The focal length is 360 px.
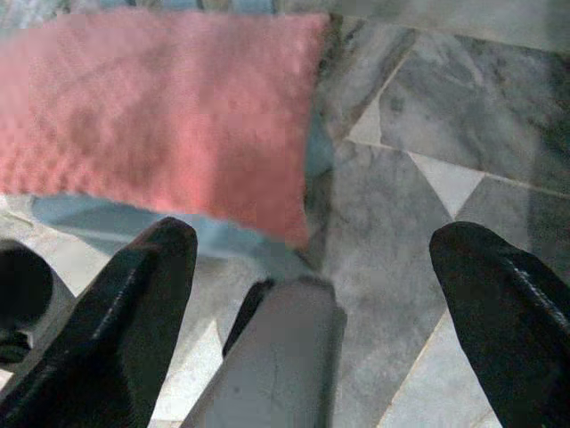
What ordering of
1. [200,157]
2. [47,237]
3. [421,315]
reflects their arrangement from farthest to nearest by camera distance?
[47,237] > [421,315] > [200,157]

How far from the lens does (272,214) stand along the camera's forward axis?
32.3 centimetres

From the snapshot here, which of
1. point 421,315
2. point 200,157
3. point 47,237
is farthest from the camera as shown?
point 47,237

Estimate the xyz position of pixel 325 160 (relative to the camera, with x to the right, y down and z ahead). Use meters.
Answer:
(0.075, -0.097, 0.665)

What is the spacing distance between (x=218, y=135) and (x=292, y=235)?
11.2 centimetres

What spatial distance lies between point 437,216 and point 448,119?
0.199 metres

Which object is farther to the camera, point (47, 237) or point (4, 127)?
point (47, 237)

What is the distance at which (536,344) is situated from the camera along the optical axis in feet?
0.204

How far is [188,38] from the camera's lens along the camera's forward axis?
1.150 ft

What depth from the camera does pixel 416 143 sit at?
0.670m

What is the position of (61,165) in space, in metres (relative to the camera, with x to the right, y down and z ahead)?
(-0.218, -0.047, 0.349)

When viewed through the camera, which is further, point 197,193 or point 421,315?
point 421,315

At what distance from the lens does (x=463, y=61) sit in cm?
71.8

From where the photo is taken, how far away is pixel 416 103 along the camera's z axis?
2.297 feet

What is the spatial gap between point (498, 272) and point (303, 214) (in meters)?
0.267

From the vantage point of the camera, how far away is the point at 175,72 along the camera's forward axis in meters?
0.334

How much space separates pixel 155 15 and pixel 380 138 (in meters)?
0.450

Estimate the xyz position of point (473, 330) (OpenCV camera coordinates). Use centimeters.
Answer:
(4.4, 2.7, 8.3)

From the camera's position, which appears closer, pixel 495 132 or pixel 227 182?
pixel 227 182

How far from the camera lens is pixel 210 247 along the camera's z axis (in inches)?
14.56

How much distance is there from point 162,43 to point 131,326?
14.10 inches

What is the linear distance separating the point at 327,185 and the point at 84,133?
0.430m

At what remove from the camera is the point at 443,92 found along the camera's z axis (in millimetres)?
699
